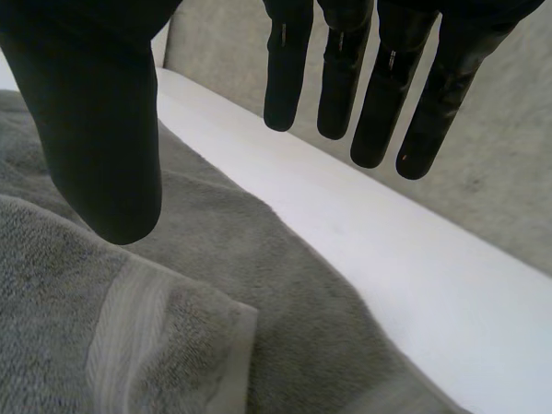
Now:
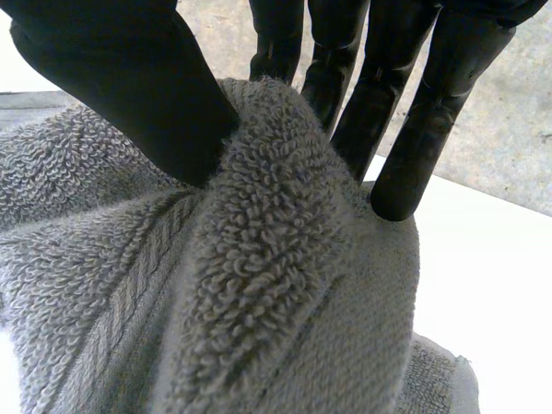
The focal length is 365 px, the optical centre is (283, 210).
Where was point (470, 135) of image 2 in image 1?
[543, 215]
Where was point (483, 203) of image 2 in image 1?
[546, 288]
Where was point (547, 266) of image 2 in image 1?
out of view
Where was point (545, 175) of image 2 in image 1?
out of view
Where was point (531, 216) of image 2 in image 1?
out of view
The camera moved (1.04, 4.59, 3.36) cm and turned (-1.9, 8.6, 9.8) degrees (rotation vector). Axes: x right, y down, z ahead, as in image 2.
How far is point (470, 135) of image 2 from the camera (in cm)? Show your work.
In image 1: (543, 215)
Lens distortion: small
With the camera's turn undone = (543, 215) rotated by (1.9, -8.6, -9.8) degrees = (465, 167)
Shift in y = 167 - 135 = 32 px
Pixels from centre = 167 - 210 = -43 px
Depth = (focal length × move down - pixels from centre × move ahead) / shift = (365 × 4.59 - (-43) × 3.36) / 32 = (1675.35 - (-144.48)) / 32 = 1819.83 / 32 = 56.9 cm
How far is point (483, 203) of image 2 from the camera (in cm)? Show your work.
In image 1: (546, 288)
Lens distortion: small
With the camera's turn undone = (546, 288) rotated by (1.9, -8.6, -9.8) degrees = (477, 232)
Shift in y = 232 - 203 = 29 px
Pixels from centre = 232 - 210 = 22 px
Depth = (focal length × move down - pixels from centre × move ahead) / shift = (365 × 4.59 - 22 × 3.36) / 29 = (1675.35 - 73.92) / 29 = 1601.43 / 29 = 55.2 cm
